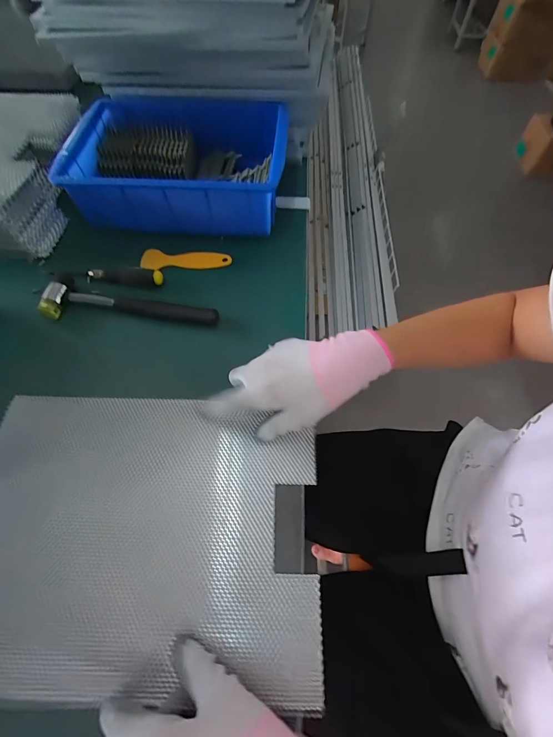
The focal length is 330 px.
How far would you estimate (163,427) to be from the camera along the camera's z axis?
0.36 meters

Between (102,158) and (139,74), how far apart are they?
0.424 ft

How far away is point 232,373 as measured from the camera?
34.1 cm

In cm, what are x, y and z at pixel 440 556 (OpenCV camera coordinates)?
(18.3, 21.1, 36.9)

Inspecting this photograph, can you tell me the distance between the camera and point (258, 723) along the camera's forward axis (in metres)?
0.21

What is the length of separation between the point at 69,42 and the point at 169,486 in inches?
23.33

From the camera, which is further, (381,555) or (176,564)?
(381,555)

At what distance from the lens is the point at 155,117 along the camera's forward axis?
51.8 centimetres

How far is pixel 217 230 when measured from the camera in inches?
18.45

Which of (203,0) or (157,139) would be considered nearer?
(203,0)

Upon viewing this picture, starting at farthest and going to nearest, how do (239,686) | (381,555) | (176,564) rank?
(381,555) > (176,564) > (239,686)

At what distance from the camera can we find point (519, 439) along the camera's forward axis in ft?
0.92

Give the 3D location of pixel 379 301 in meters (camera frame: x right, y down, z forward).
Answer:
(0.216, -0.141, 0.691)

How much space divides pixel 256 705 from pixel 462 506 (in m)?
0.29

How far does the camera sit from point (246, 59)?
0.43m

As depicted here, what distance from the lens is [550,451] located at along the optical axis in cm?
24.2

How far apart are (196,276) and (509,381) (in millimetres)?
430

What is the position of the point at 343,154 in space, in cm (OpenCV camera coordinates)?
(17.0, -54.2, 83.3)

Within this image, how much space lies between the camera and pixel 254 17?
0.39m

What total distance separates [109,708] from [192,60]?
27.57 inches

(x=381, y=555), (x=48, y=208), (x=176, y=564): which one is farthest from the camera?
(x=48, y=208)

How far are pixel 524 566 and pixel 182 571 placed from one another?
0.28 meters

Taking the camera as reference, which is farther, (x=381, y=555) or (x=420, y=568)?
(x=381, y=555)
